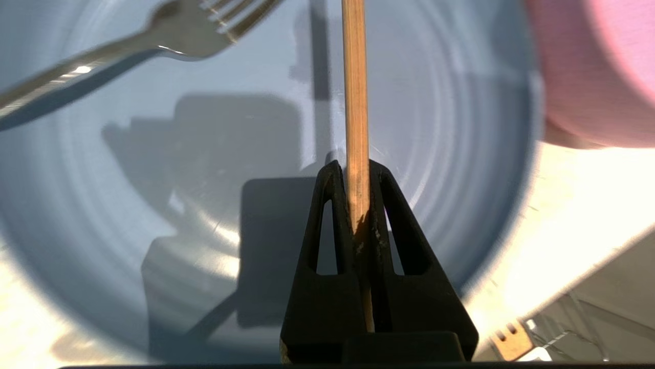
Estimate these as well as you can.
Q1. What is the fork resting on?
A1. The fork is on the blue-grey plate.

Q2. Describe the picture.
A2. Black gripper fingers hold a thin wooden stick above a blue-grey plate with a metal fork on it, and a pink object sits beside the plate.

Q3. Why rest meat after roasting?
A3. Resting lets the juices settle so the meat stays moist when cut.

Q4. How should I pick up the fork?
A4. Grasp it by the handle and keep clear of the tines.

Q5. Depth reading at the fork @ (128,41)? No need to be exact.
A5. roughly 13 centimeters

